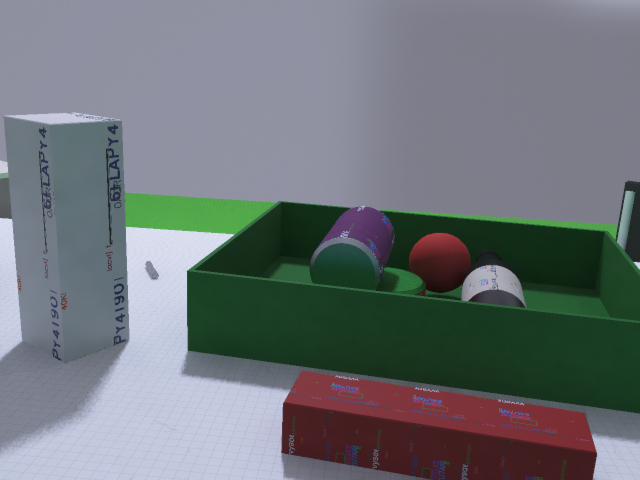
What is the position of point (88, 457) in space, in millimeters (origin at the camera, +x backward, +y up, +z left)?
(-436, -142, 151)

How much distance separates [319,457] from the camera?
0.444m

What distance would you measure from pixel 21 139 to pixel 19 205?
0.057 m

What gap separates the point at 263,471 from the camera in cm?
43.0

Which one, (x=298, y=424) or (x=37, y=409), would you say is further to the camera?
(x=37, y=409)

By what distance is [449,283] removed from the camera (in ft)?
2.324

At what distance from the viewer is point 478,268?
2.214 ft

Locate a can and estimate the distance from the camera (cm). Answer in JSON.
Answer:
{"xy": [354, 250], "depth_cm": 60.0}

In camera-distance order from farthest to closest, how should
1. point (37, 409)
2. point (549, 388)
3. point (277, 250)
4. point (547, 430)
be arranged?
point (277, 250) → point (549, 388) → point (37, 409) → point (547, 430)

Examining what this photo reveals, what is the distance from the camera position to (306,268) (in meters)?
0.826

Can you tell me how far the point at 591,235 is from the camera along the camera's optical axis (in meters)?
0.783

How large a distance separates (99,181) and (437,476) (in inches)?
13.73

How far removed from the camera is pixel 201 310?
1.909ft

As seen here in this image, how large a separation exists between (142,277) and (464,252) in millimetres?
368

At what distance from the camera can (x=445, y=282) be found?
0.707 meters

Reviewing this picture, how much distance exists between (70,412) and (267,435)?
147 mm

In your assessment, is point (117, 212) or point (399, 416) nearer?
point (399, 416)

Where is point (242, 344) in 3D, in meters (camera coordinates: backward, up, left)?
(-0.582, -0.091, 0.068)
